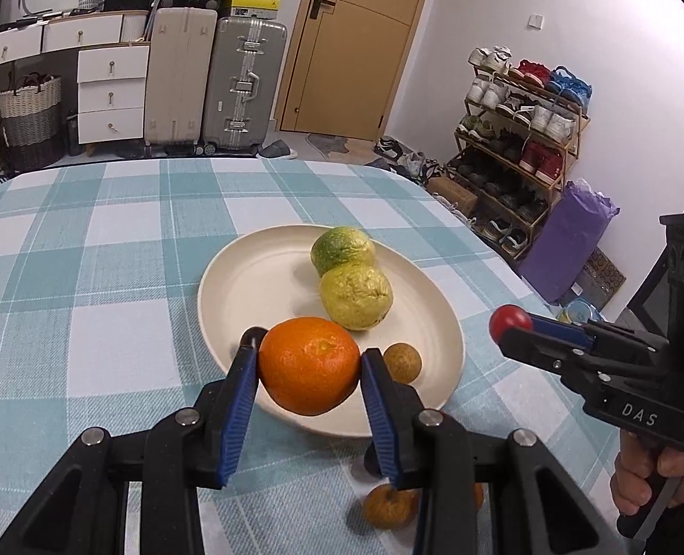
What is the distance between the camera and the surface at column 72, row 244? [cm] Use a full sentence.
The distance from the camera to the surface at column 72, row 244 is 21.8 centimeters.

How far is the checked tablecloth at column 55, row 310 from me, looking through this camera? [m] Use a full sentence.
The checked tablecloth at column 55, row 310 lies at roughly 0.167 meters from the camera.

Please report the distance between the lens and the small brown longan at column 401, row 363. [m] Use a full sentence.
In this image, the depth of the small brown longan at column 401, row 363 is roughly 0.203 meters.

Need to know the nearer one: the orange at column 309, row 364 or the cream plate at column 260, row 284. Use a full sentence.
Between the orange at column 309, row 364 and the cream plate at column 260, row 284, the one that comes first in depth is the orange.

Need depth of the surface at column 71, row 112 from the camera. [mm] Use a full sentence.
In this image, the depth of the surface at column 71, row 112 is roughly 996 millimeters.

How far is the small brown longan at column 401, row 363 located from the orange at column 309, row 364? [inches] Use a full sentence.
The actual distance between the small brown longan at column 401, row 363 and the orange at column 309, row 364 is close to 4.3 inches.

